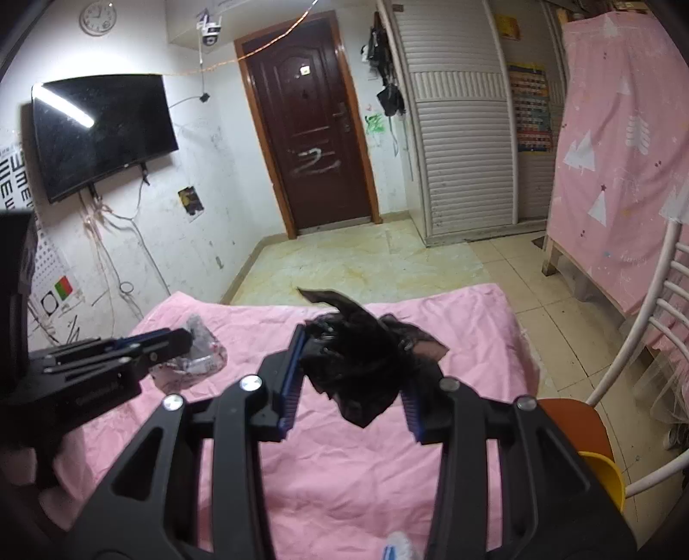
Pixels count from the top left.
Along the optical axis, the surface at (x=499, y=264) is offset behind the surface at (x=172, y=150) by 0.33 m.
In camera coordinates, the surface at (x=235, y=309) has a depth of 0.36 m.
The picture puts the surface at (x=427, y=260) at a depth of 1.75 m.
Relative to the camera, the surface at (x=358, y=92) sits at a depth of 1.82 m.
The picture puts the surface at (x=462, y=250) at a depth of 1.75 m.
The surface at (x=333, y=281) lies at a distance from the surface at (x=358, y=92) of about 1.54 m.
